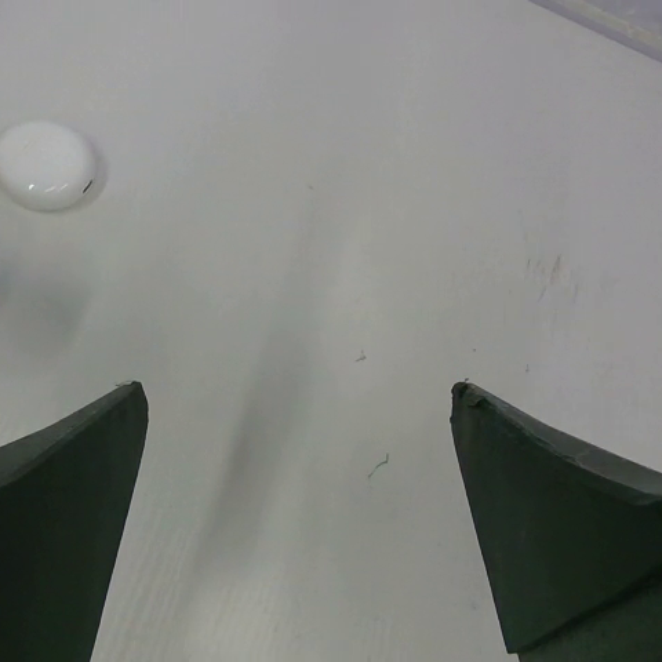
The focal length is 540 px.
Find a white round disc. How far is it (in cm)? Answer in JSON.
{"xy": [43, 159], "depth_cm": 26.8}
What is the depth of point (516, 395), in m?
0.315
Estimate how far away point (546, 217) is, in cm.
36.3
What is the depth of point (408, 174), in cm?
34.5
